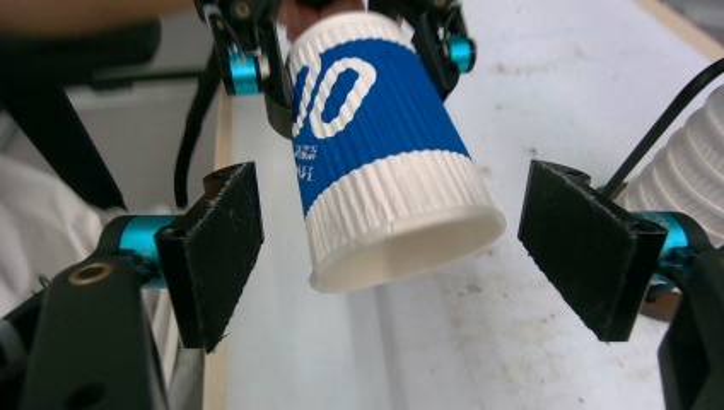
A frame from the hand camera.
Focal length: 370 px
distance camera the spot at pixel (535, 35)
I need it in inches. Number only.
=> 16.9
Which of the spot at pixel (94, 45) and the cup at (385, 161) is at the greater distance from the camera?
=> spot at pixel (94, 45)
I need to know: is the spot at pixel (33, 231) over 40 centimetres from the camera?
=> no
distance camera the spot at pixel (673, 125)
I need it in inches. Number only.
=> 13.4
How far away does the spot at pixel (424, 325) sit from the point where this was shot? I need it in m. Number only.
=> 0.233
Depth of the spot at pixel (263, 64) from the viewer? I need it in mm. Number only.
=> 137
